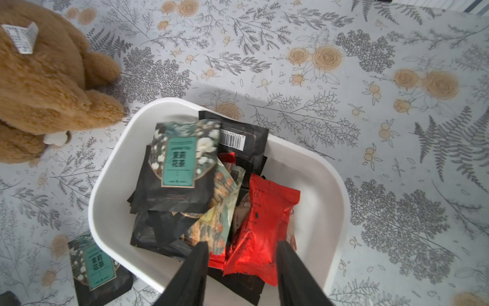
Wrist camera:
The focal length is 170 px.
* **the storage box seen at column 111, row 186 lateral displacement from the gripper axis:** 5.9 in left
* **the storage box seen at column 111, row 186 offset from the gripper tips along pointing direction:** 3.7 in
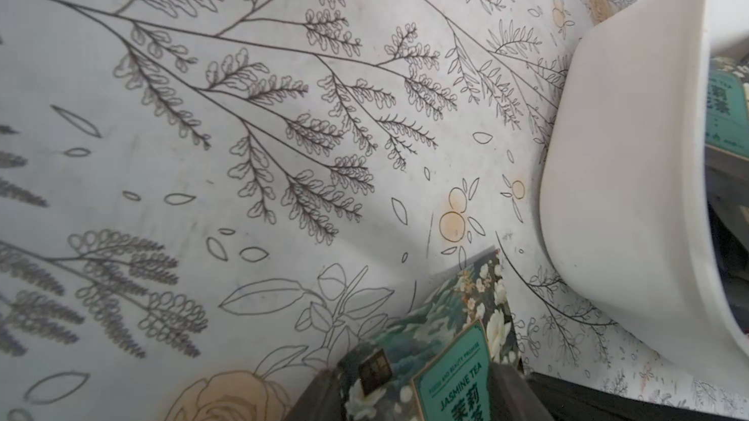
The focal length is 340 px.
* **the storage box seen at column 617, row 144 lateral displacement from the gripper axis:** 3.0 in right
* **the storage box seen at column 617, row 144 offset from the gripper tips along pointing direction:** 2.2 in
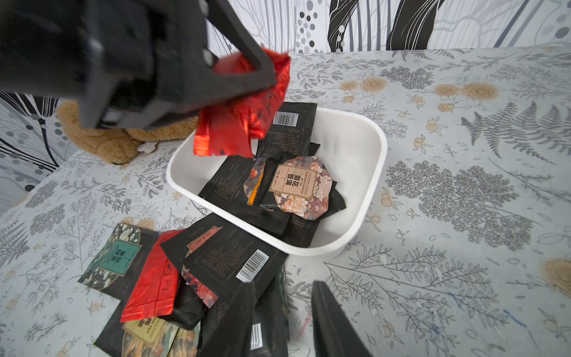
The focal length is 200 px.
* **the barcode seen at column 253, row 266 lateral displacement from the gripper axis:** 1.2 in left
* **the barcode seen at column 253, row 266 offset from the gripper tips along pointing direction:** 3.3 in
